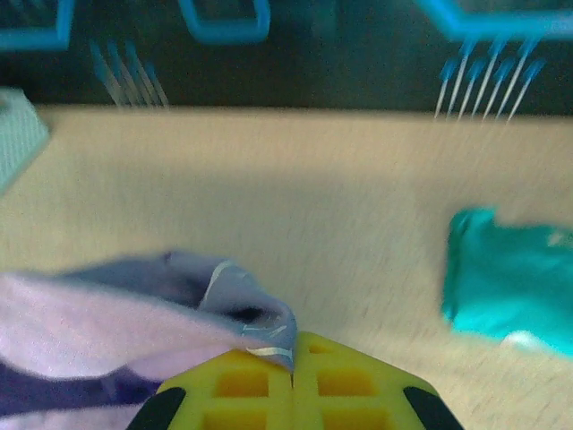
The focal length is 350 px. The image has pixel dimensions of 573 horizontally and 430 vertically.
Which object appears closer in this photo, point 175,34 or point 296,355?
point 296,355

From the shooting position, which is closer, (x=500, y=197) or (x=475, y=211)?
(x=475, y=211)

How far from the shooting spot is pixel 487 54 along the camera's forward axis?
47.6cm

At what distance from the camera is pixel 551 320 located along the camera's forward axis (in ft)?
1.11

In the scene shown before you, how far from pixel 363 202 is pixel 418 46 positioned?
232 mm

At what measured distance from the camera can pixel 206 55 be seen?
57.6 centimetres

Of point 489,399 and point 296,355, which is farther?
point 489,399

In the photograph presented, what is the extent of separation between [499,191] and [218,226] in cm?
40.1

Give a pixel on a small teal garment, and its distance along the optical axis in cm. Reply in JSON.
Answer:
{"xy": [510, 278], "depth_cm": 36.5}

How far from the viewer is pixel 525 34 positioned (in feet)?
1.46

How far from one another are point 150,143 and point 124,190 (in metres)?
0.11

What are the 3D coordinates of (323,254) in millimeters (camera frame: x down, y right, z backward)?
(48, 48, -469)

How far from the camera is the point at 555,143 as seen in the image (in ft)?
1.67

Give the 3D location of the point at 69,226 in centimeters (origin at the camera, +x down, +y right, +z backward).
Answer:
(1.2, -35.4, -56.3)

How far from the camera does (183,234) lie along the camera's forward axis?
520 mm

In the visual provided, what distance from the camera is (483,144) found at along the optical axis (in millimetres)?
529

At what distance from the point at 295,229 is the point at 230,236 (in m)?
0.09

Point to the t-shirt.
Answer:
(107, 322)

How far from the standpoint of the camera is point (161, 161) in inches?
24.10
